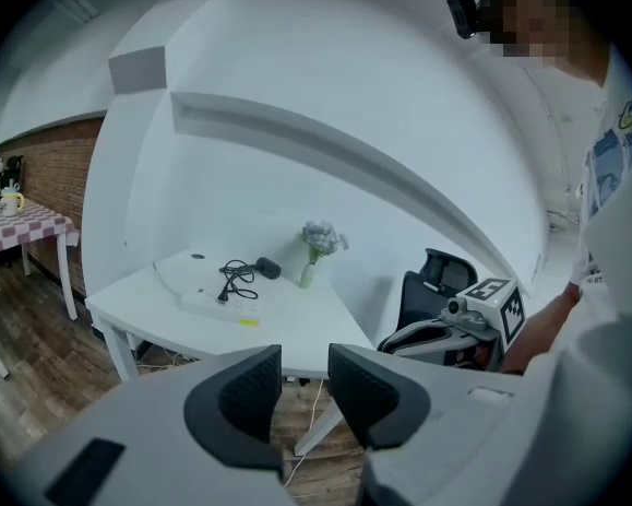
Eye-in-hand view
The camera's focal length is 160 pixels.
Comparing the spot at (171, 334) and the dryer at pixel (269, 267), the smaller distance from the camera belongs to the spot at (171, 334).
Comparing the spot at (222, 206) and the spot at (364, 183), the smaller distance from the camera belongs to the spot at (222, 206).
Comparing the spot at (286, 356) and the spot at (405, 202), the smaller distance from the camera belongs to the spot at (286, 356).
Comparing the spot at (209, 146) and the spot at (289, 402), the smaller distance from the camera belongs to the spot at (209, 146).
The vector from the spot at (405, 202) to the dryer at pixel (269, 267) has a length of 91 cm.
The direct distance between the spot at (171, 334) and the spot at (364, 183) works out to 103 cm.
The 3D distance between the spot at (286, 356) and the spot at (222, 206) comes to 76 cm.
